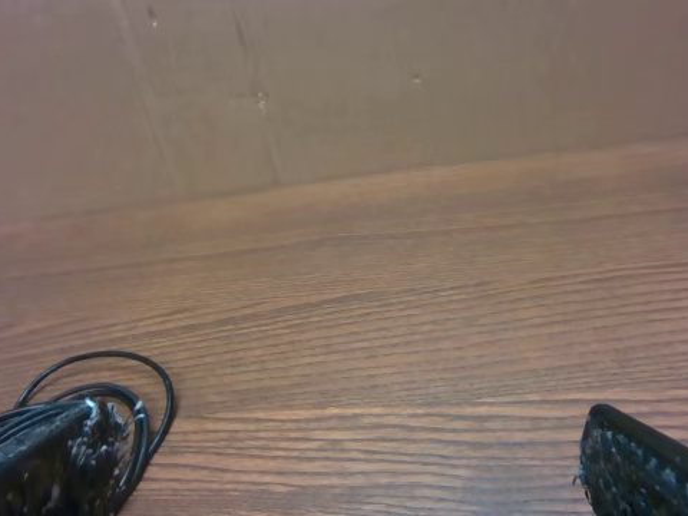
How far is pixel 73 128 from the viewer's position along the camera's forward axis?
24.41 inches

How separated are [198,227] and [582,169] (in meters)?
0.455

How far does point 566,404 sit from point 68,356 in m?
0.387

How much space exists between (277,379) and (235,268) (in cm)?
17.1

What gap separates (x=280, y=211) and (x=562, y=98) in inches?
14.12

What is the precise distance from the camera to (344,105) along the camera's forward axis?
56.6 cm

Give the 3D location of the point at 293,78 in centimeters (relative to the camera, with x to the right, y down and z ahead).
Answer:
(-6.0, -21.5, 55.6)

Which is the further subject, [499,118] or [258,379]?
[499,118]

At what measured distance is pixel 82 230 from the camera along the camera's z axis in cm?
63.0

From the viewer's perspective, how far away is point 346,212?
529 millimetres

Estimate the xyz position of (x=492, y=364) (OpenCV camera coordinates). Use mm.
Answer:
(98, 70, 304)

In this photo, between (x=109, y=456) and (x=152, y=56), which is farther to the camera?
(x=152, y=56)

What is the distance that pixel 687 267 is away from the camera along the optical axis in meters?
0.348

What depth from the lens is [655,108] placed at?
0.528 m

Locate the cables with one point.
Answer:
(102, 387)

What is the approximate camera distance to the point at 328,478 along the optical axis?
25.8 centimetres

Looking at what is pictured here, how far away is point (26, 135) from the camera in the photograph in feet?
2.075

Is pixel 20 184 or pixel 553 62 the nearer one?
pixel 553 62
